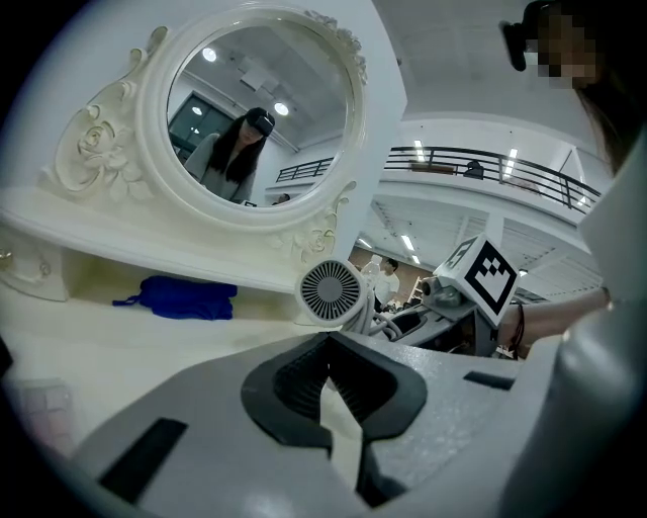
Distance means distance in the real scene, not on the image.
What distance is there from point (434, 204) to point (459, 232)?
1204 mm

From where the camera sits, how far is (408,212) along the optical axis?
3050mm

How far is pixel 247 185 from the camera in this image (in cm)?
83.5

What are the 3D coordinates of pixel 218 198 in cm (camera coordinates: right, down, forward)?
(-18.5, -10.2, 22.5)

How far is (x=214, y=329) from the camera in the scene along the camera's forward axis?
188 mm

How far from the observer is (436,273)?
17.0 cm

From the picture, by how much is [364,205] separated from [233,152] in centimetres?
81.7

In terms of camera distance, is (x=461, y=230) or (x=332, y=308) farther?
(x=461, y=230)

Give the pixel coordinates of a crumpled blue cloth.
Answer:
(178, 298)

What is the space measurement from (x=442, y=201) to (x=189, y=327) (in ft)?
9.214

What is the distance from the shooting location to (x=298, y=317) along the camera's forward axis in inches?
12.56

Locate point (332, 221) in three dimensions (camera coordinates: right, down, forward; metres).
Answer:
(0.020, -0.108, 0.443)

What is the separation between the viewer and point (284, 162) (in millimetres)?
5028

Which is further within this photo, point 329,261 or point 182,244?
point 182,244

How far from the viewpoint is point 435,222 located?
2.827 m

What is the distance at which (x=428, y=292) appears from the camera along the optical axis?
169 mm

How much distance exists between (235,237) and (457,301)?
0.351 metres

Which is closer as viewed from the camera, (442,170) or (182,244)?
(182,244)
